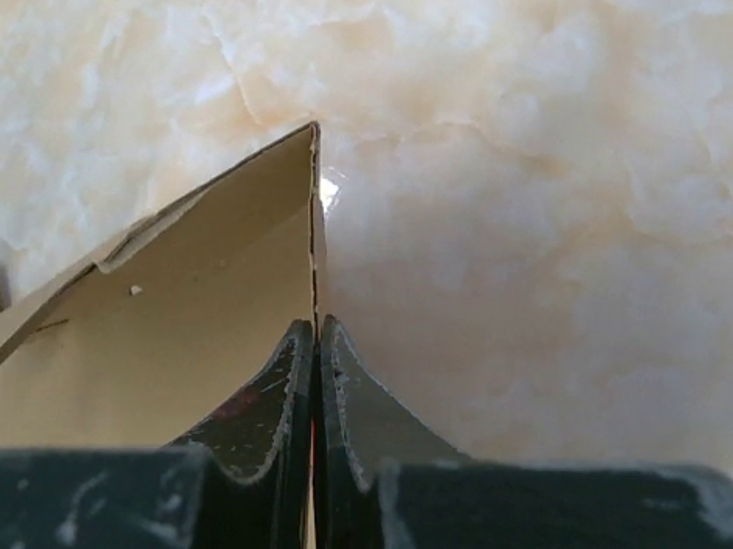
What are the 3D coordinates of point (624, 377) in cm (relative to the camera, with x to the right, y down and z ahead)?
(8.7, 3.4, 21.0)

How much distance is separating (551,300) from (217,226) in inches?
5.74

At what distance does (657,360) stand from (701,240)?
0.042 m

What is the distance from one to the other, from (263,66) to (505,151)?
4.78 inches

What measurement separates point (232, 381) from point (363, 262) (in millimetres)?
82

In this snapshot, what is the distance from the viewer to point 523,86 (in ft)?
0.750

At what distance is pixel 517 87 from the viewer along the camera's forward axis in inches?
9.03

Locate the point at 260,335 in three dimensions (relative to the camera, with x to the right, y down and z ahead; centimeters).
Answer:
(-4.6, 2.6, 26.6)

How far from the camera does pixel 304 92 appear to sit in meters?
0.268

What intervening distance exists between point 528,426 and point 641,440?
1.44 inches

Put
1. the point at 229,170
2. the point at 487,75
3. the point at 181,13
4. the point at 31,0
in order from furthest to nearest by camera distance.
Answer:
the point at 31,0 > the point at 181,13 > the point at 229,170 > the point at 487,75

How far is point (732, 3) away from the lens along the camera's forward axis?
0.662 ft

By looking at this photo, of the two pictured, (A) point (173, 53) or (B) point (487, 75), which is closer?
(B) point (487, 75)

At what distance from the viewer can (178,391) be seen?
291 mm

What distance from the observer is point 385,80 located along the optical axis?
0.827 feet

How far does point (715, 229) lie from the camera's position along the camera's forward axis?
201mm

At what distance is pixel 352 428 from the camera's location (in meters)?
0.085

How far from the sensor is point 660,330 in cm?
20.6

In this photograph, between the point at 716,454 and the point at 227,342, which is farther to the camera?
the point at 227,342

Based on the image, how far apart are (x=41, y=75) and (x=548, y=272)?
307 millimetres

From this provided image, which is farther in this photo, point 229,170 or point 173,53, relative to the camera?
point 173,53

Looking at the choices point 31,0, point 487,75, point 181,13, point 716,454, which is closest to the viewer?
point 716,454

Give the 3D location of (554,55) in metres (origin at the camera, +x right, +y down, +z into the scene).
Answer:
(0.069, -0.081, 0.224)
